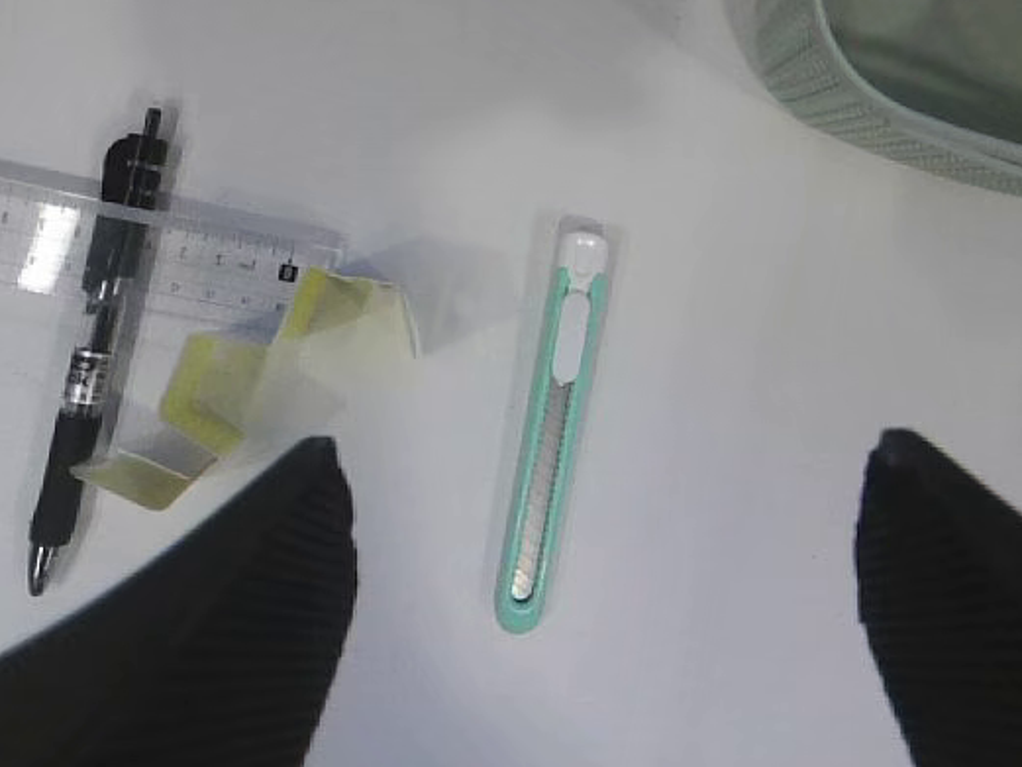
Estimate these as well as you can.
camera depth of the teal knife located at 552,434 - 307 millimetres
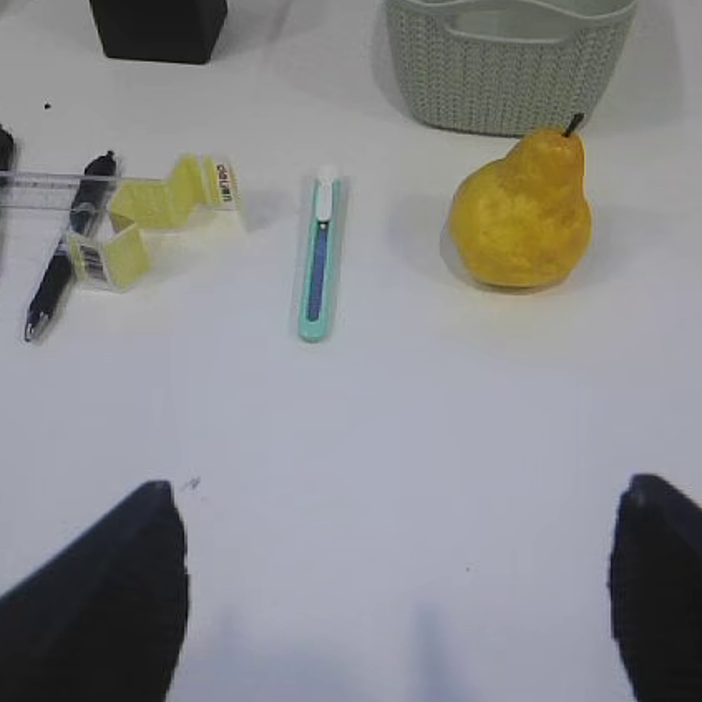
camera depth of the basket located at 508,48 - 464 millimetres
